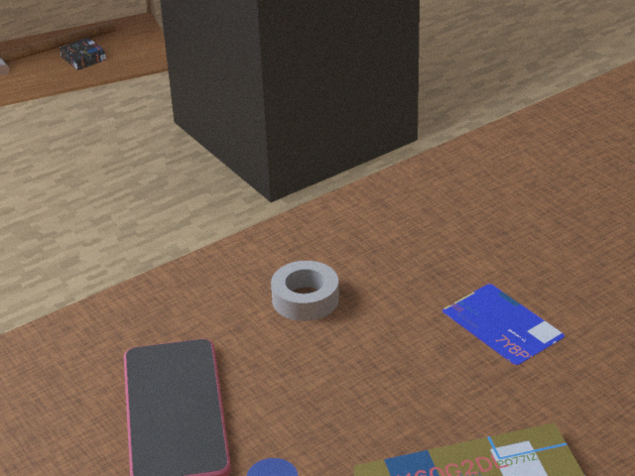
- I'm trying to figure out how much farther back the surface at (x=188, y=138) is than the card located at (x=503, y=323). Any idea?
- 173.4 centimeters.
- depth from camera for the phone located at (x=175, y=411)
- 98.2 centimeters.
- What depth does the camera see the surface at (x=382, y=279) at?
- 111.1 centimeters.
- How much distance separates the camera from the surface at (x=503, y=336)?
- 104.7 centimeters.
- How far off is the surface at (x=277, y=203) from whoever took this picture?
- 259.3 centimeters.
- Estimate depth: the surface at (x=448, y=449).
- 94.1 centimeters.
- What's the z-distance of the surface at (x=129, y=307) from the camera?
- 109.2 centimeters.
